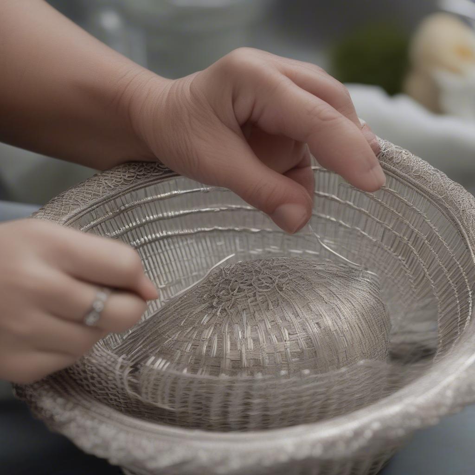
longest dimension the silver ring
Give it in mm. Roughly is fine. Reply in plain English.
Answer: Best guess, 20 millimeters.
